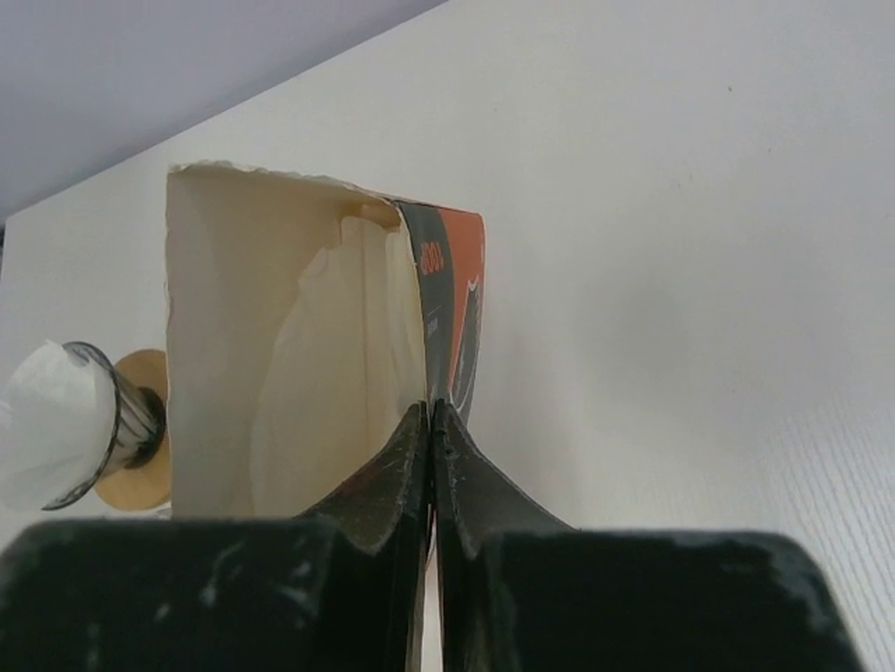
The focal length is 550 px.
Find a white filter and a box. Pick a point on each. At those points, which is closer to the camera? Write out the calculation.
White filter: pixel (58, 412), depth ≈ 37.8 cm
Box: pixel (325, 297), depth ≈ 16.8 cm
Compare the depths: 16.8 < 37.8
Closer to the camera: box
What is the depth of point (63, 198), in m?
0.70
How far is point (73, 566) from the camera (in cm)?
3.1
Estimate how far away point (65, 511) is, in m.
0.58
